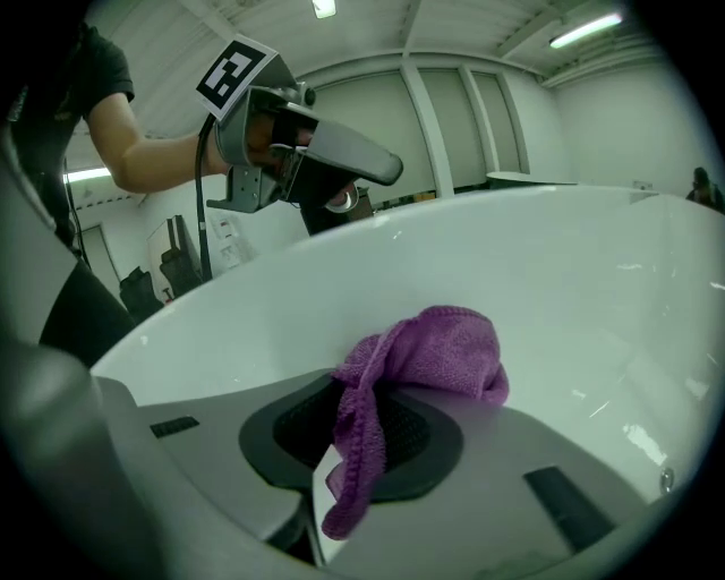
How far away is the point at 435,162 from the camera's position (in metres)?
2.004

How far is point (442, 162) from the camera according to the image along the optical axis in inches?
78.33

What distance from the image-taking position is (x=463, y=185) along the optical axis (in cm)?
223.7

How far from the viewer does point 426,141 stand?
6.331 ft

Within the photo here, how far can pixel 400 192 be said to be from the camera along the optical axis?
235.6 cm

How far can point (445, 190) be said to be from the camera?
85.92 inches

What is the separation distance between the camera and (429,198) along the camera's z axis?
2.321 metres

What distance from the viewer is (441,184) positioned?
2.140m
